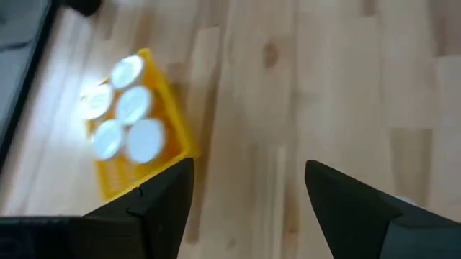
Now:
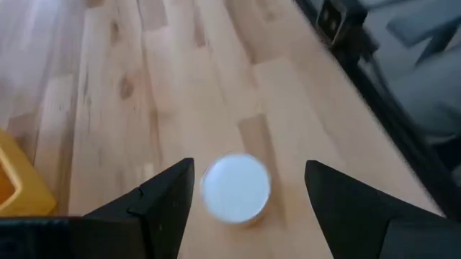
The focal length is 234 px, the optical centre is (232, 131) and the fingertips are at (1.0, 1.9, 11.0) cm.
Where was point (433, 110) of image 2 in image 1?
out of view
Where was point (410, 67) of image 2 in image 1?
out of view
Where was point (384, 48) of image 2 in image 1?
out of view
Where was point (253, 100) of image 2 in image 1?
[424, 105]
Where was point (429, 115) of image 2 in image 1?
out of view
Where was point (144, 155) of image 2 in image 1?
[278, 136]
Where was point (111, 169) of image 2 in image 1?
[246, 140]
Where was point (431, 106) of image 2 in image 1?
out of view
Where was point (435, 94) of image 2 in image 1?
out of view
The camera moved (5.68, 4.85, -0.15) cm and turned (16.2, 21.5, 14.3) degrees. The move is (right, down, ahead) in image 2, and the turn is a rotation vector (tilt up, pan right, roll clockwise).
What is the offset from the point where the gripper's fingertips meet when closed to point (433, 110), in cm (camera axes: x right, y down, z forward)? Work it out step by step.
Same point in image 1: out of view, so can't triangulate
Depth by eye ≈ 21.9 cm
Right of the camera ≈ 19.1 cm
Down from the camera ≈ -2.0 cm
From the fingertips = (right, down, depth) − fingertips = (19.1, -2.0, 21.9) − (1.0, 1.9, 11.0) = (18.1, -3.9, 10.9) cm
Would the fingertips close on that exact spot? no
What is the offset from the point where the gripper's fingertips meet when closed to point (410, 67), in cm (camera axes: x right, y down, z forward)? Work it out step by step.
Same point in image 1: out of view, so can't triangulate
Depth by eye ≈ 24.6 cm
Right of the camera ≈ 19.1 cm
Down from the camera ≈ -6.9 cm
From the fingertips = (right, down, depth) − fingertips = (19.1, -6.9, 24.6) − (1.0, 1.9, 11.0) = (18.1, -8.8, 13.6) cm
Would the fingertips close on that exact spot? no
